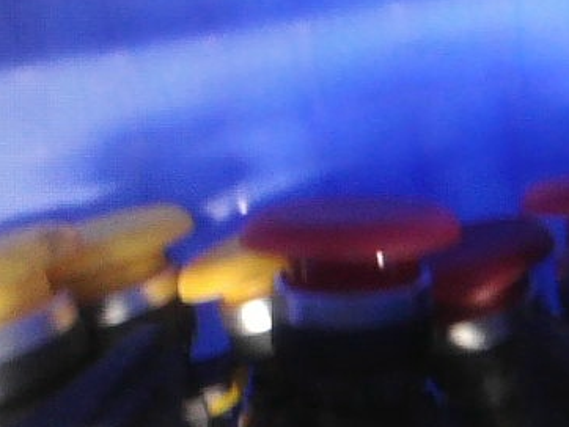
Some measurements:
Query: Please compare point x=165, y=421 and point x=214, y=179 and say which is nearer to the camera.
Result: point x=165, y=421
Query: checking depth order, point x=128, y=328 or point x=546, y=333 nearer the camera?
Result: point x=546, y=333
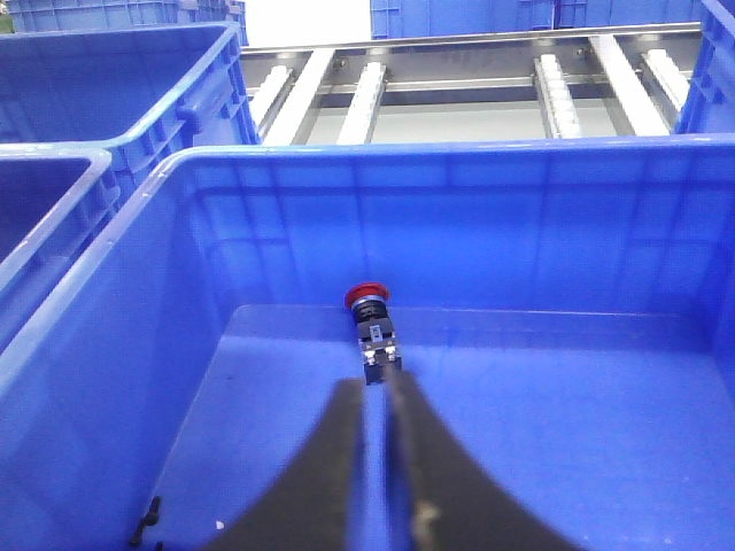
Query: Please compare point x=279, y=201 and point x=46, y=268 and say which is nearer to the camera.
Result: point x=46, y=268
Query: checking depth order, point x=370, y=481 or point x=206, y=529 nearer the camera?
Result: point x=370, y=481
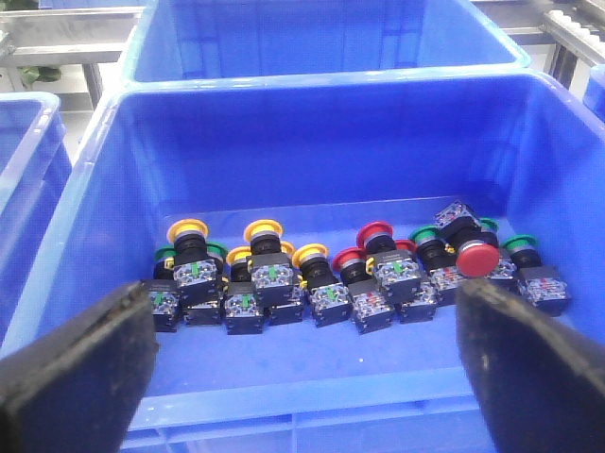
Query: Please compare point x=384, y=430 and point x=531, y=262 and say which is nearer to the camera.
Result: point x=384, y=430
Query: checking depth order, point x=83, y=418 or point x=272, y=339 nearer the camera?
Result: point x=83, y=418
